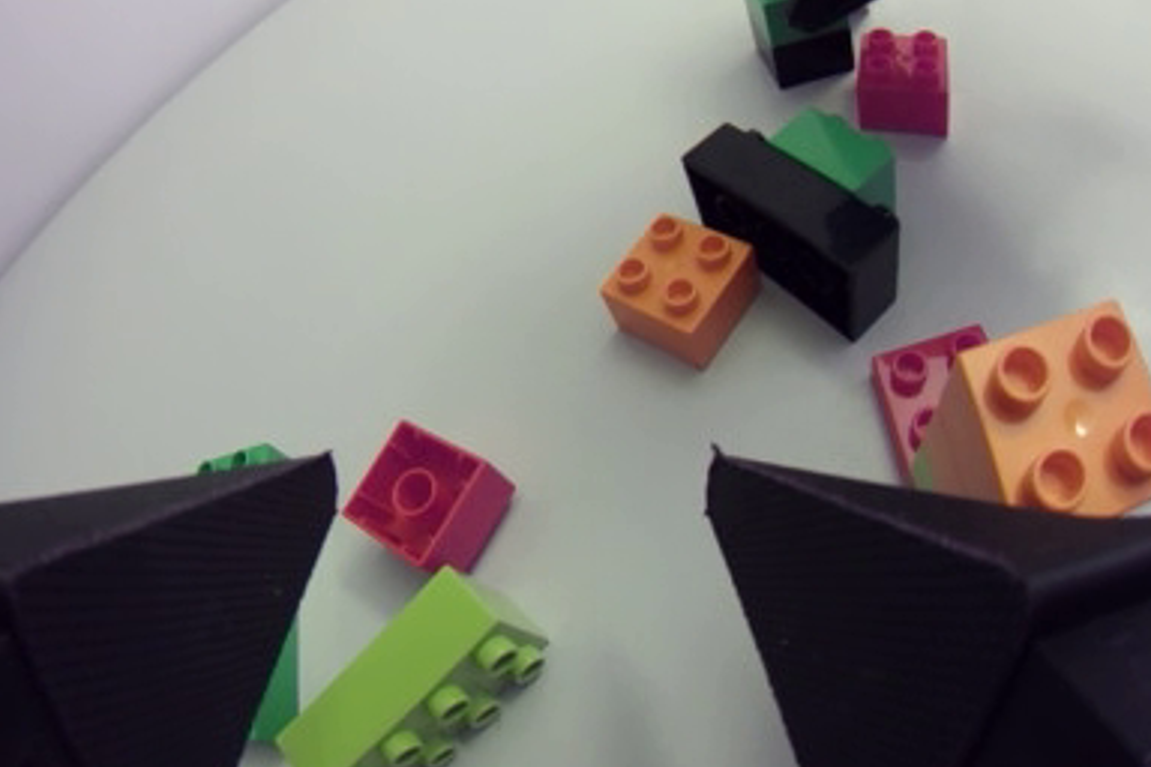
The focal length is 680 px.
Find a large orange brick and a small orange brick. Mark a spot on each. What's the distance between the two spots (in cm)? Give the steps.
Large orange brick: pixel (1050, 435), depth ≈ 7.1 cm
Small orange brick: pixel (684, 283), depth ≈ 17.3 cm
Difference across the image ≈ 3.7 cm
Depth difference = 17.3 - 7.1 = 10.2 cm
Total distance = sqrt(difference across the image^2 + depth difference^2) = sqrt(3.7^2 + 10.2^2) = 10.9 cm
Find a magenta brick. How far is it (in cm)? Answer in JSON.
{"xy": [433, 495], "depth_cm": 16.6}
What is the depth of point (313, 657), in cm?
17.2
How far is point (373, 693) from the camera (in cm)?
12.8
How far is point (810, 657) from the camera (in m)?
0.07
